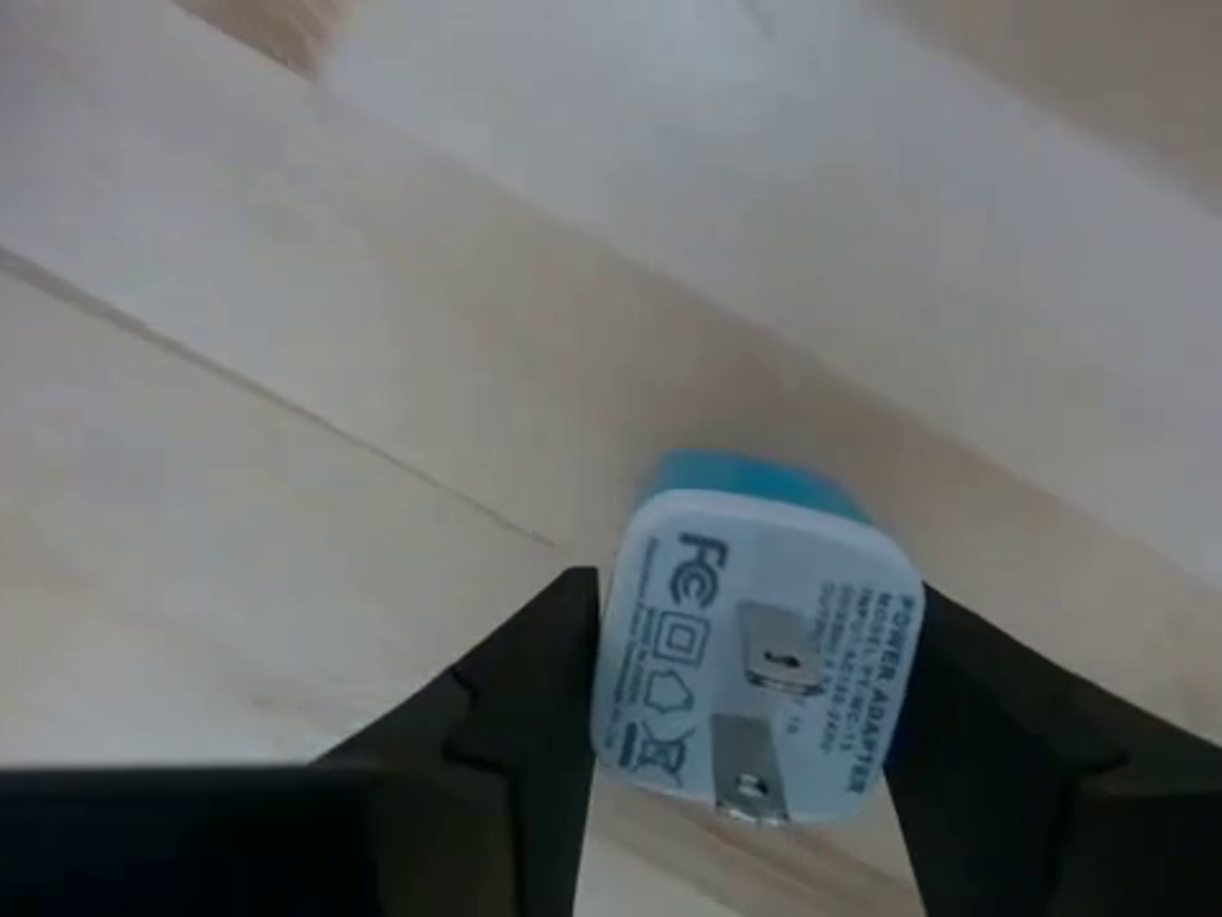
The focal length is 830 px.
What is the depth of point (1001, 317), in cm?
11.8
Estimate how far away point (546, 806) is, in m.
0.070
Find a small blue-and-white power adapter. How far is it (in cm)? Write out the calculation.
Location: (765, 610)
Opposite edges: (606, 603), (907, 678)
Span in pixels = √((907 - 606)² + (678 - 603)²) = 310 px
Physical span ≈ 3.2 cm
Depth = focal length · physical span / span in pixels = 830 · 3.2 / 310 = 8.6 cm
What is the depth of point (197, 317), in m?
0.123
